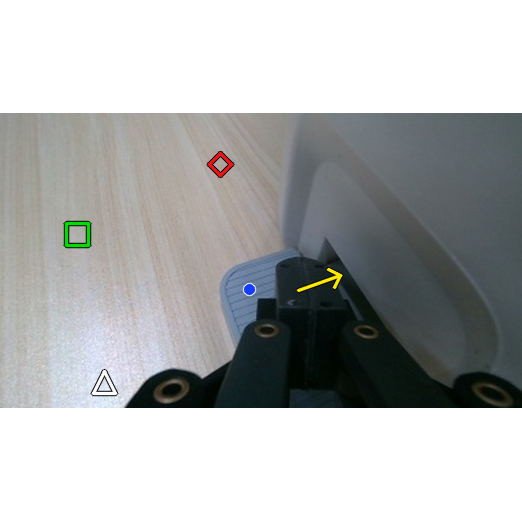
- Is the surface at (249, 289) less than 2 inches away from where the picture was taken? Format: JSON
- {"estimate": false}
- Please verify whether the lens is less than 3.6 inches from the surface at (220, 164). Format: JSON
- {"estimate": false}
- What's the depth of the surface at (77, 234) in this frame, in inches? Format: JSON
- {"estimate_in": 5.4}
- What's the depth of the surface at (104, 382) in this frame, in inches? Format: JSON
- {"estimate_in": 4.0}
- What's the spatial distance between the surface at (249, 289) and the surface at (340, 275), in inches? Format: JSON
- {"estimate_in": 1.2}
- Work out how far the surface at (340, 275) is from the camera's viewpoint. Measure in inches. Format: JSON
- {"estimate_in": 3.8}
